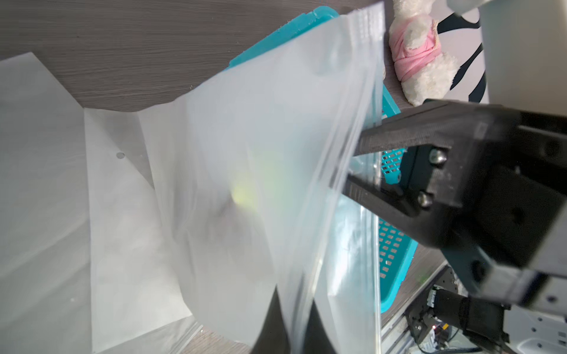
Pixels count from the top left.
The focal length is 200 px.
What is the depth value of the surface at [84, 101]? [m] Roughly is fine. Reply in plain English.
The depth at the surface at [84, 101] is 0.23 metres.

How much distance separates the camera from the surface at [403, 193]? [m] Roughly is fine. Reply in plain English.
Along the camera's viewing axis, the surface at [403, 193] is 0.12 metres out.

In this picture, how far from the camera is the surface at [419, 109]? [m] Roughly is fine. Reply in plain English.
The surface at [419, 109] appears at a camera distance of 0.10 metres.

